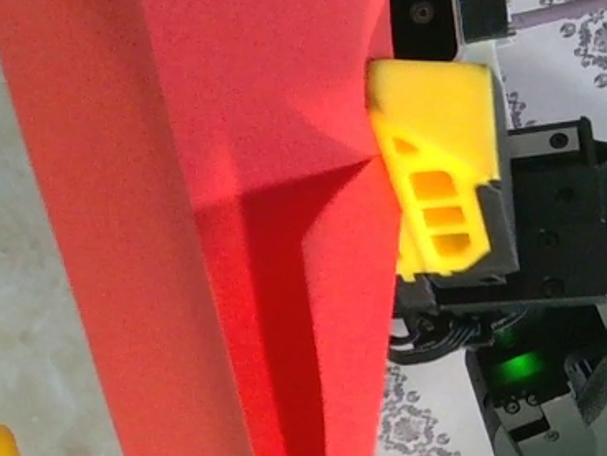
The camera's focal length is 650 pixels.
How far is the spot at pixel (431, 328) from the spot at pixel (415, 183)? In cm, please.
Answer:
Roughly 10.6 cm in a straight line.
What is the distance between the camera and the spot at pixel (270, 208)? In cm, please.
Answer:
Looks like 10.8 cm.
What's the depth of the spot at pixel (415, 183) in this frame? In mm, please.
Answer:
About 162 mm.
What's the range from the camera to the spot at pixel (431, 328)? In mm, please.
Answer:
About 253 mm.
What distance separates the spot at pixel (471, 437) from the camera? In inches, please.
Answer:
Looks like 28.0 in.
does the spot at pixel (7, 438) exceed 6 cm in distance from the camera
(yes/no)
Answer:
Yes
